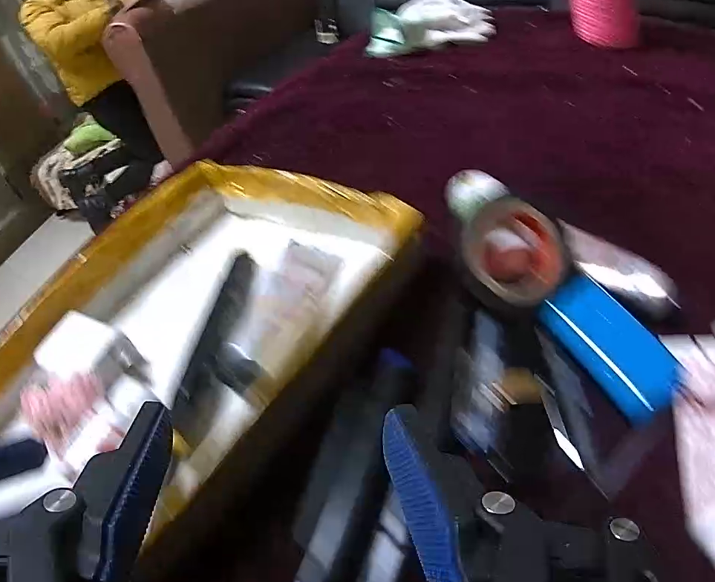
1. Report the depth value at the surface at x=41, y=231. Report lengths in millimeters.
2467 millimeters.
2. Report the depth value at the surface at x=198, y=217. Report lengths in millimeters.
336 millimeters.
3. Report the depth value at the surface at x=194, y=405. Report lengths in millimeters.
215 millimeters.
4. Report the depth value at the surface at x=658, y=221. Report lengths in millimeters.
240 millimeters.
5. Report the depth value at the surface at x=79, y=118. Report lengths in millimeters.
2559 millimeters.
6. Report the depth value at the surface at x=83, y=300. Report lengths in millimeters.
277 millimeters.
